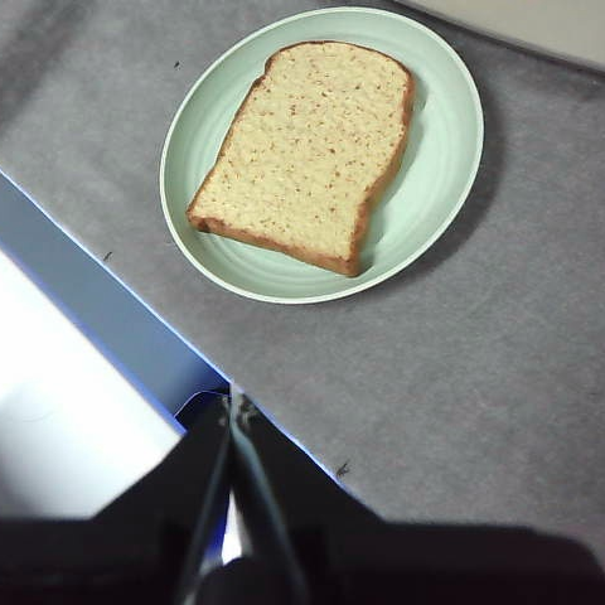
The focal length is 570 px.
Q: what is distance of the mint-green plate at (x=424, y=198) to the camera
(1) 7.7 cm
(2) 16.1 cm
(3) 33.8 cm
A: 3
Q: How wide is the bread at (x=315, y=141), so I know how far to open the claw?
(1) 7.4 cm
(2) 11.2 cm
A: 2
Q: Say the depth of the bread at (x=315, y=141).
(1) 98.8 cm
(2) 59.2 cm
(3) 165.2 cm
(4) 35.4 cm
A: 4
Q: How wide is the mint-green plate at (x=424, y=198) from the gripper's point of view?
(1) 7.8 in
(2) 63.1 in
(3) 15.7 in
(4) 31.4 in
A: 1
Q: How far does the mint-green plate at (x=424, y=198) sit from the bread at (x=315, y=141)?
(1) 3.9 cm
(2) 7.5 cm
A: 2
